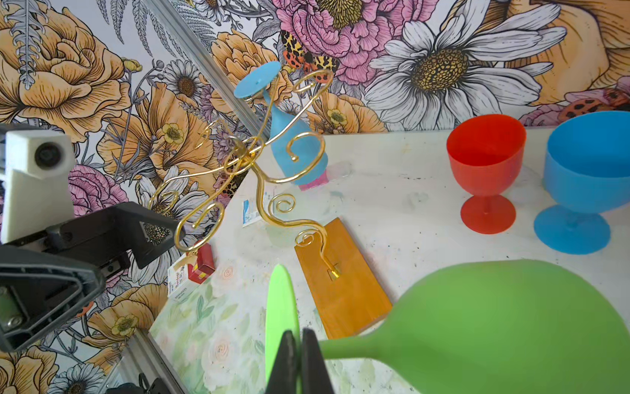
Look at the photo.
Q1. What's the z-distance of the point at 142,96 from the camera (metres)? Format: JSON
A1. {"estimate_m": 0.657}

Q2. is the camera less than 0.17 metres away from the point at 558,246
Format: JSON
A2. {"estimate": false}

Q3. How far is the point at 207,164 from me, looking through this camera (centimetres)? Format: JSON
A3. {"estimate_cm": 82.3}

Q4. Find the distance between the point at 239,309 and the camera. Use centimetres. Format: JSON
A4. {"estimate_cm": 57.7}

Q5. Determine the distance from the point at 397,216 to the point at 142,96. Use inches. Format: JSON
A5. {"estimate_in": 28.0}

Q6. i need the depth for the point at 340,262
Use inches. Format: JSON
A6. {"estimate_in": 19.6}

